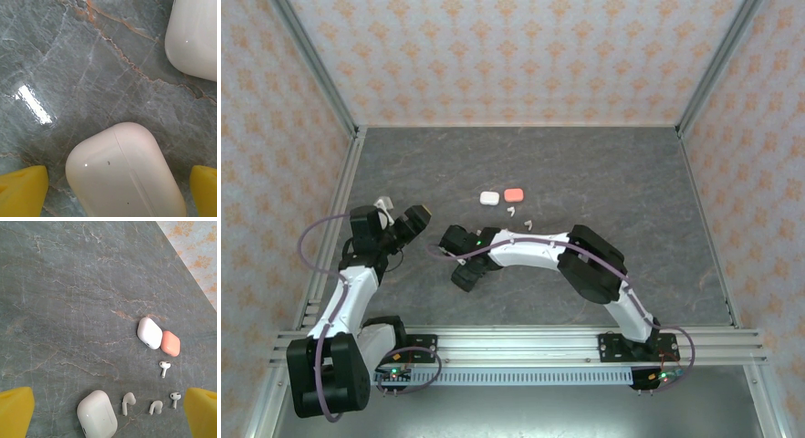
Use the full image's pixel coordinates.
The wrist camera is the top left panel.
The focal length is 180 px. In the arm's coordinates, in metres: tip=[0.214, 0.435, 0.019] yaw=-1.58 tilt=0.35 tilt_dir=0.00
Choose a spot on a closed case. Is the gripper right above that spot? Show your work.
Closed case: pixel (125, 171)
Where the gripper would land: (118, 173)
Offset right in the picture ≈ 0.003 m
Offset up in the picture ≈ 0.011 m
Picture right, in the arm's axes = (cos(yaw), sin(yaw)) = (cos(-1.58), sin(-1.58)) = (-0.009, -1.000)
Picture up, in the arm's axes = (-sin(yaw), cos(yaw)) = (1.000, -0.009)
Move = offset right × picture right + offset up × picture up = 0.003 × (-0.009, -1.000) + 0.011 × (1.000, -0.009) = (0.011, -0.003) m
Goal = tip + move = (0.214, 0.435) + (0.011, -0.003) = (0.225, 0.432) m
Distance to move = √(0.011² + (-0.003)²) = 0.011 m
Lined up (within 0.02 m)? 0.011 < 0.02, so yes
